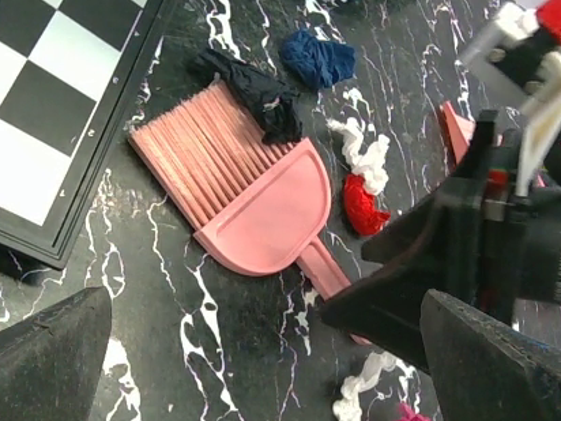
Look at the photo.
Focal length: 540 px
Q1. Is the pink brush at x=252, y=199 still farther away than 0.3 m along the line the tool tip is pointing?
A1. No.

Q2. The pink brush at x=252, y=199 sideways from the fingers: how far? (in m)
A2. Left 0.010 m.

